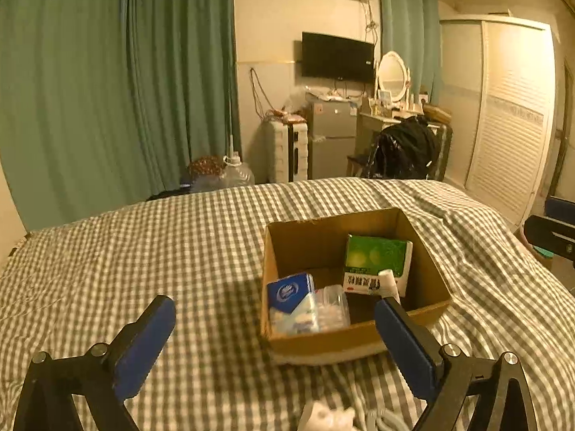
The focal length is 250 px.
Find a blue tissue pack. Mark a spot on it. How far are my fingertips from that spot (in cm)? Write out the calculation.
Where the fingertips would meet: pixel (274, 292), depth ≈ 13.1 cm
Blue tissue pack: pixel (290, 301), depth ≈ 26.5 cm
Ahead = object depth − fingertip depth = 26.5 − 13.1 = 13.4 cm
Right of the fingertips ≈ 1.8 cm
Down from the fingertips ≈ 4.7 cm
Straight-line distance = √(ahead² + right² + down²) = √(13.4² + 1.8² + 4.7²) = 14.3 cm
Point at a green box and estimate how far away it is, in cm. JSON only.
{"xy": [376, 259], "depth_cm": 30.9}
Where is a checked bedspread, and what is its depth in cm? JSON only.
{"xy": [165, 259], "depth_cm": 45.9}
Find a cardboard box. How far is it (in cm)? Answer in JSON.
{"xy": [360, 339], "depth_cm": 23.6}
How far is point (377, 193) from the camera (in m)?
0.604
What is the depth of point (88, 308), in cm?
34.4
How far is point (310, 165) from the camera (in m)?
1.961
